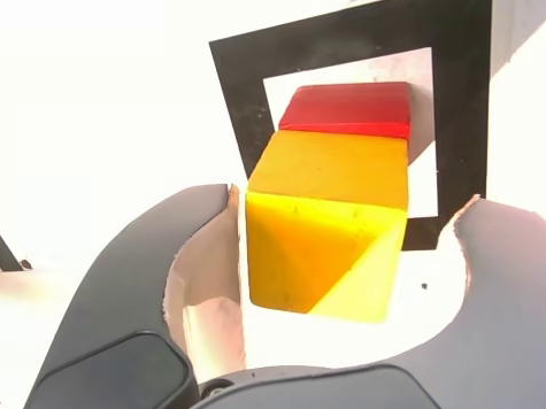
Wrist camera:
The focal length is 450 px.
the yellow cube how wide
Options: 16mm | 25mm | 37mm
37mm
how big is the yellow cube lengthwise
Options: 53mm | 110mm | 25mm
53mm
